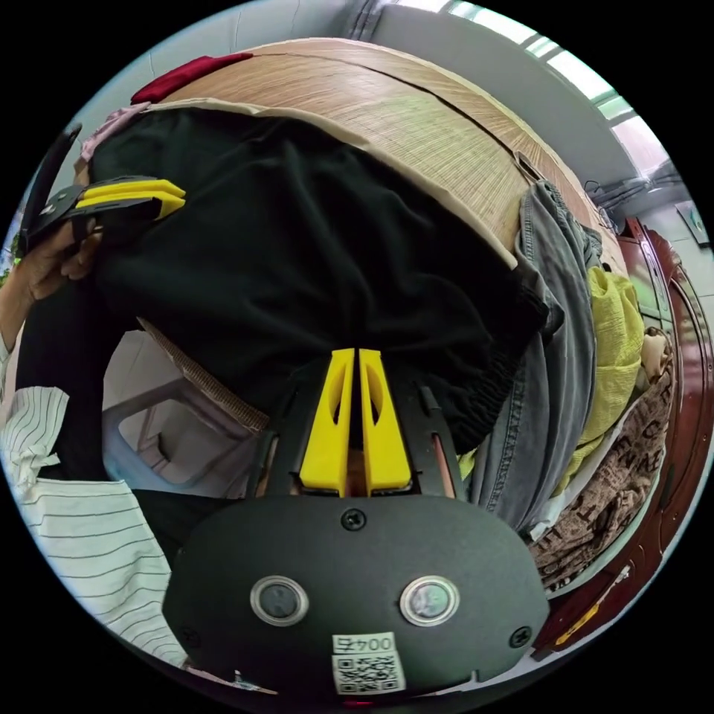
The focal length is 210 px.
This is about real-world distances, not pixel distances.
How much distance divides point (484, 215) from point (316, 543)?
1.274 ft

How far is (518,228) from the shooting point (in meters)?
0.25

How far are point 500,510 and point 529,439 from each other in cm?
9.3

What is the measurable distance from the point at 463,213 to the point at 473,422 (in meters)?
0.19

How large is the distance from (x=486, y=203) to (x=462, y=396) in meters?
0.32

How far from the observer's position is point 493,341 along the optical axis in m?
0.17

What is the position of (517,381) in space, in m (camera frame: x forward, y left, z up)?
(0.183, -0.172, -0.022)

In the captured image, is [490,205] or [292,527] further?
[490,205]

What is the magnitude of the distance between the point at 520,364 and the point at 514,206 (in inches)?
12.79

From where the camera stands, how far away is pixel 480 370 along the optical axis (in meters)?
0.17

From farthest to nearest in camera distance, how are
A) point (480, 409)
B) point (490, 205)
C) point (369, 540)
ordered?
point (490, 205) → point (480, 409) → point (369, 540)

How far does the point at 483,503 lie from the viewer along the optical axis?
0.17 m

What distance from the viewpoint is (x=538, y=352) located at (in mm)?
169

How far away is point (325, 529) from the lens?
4.2 centimetres

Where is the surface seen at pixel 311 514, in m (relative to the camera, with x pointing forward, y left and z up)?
(0.045, 0.012, -0.040)

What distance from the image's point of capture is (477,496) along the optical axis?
0.587 ft

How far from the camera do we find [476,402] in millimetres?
164

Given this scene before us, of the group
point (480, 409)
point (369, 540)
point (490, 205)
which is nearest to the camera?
point (369, 540)

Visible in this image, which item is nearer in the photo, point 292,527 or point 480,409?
point 292,527

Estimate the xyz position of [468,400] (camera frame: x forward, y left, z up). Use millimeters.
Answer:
(164, -97, -34)

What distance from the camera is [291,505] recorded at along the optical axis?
1.84 inches

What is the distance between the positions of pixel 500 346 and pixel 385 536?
0.19 m

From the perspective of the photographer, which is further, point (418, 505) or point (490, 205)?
point (490, 205)
